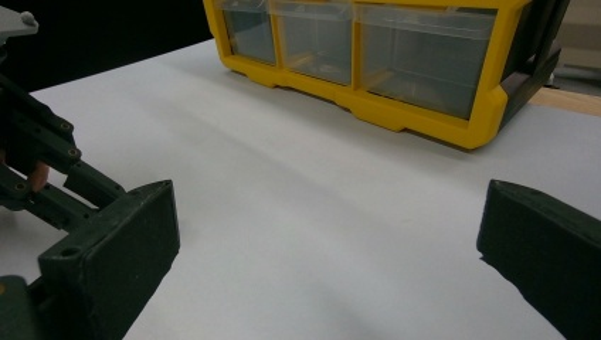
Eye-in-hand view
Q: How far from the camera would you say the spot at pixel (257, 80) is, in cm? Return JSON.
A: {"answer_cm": 42.1}
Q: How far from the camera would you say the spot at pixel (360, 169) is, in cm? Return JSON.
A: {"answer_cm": 25.1}
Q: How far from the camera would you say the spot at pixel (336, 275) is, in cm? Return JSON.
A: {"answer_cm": 17.5}
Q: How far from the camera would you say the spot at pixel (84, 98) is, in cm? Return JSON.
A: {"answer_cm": 45.3}
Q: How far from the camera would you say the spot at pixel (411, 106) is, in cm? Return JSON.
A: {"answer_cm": 27.3}
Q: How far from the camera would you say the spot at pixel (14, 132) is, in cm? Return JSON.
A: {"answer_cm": 19.1}
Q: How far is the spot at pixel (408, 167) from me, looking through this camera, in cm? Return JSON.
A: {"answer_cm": 24.5}
